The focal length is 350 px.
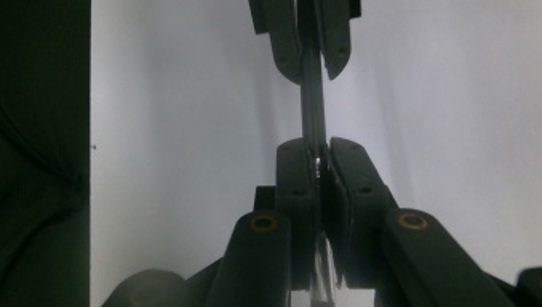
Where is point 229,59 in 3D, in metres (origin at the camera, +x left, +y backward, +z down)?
(0.023, -0.191, -0.051)

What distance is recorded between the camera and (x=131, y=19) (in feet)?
0.65

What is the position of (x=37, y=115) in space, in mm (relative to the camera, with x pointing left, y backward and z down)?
(200, -305, -32)

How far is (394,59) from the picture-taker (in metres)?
0.18

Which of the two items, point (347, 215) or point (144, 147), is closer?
point (347, 215)

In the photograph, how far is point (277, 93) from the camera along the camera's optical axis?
0.614 ft

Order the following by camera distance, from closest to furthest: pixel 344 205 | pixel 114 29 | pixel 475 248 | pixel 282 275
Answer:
pixel 282 275, pixel 344 205, pixel 475 248, pixel 114 29

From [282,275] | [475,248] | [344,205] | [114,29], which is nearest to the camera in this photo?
[282,275]

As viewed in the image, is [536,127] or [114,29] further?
[114,29]

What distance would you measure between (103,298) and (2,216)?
0.580 feet

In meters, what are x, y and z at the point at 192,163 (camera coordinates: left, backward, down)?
(0.041, -0.187, 0.005)

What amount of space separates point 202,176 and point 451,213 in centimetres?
13.1

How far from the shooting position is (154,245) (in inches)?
7.24

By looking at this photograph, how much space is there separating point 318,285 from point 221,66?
136 mm

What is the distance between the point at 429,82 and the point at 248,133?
101mm

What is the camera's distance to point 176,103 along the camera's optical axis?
191 millimetres

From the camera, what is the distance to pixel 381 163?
0.592 feet

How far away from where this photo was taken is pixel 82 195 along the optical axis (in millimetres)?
312

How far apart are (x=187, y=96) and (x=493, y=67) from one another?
16.6 centimetres

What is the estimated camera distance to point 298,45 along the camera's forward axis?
0.340ft

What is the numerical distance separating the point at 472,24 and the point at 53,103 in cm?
32.2

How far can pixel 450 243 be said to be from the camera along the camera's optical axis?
0.06 metres

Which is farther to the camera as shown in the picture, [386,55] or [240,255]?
[386,55]
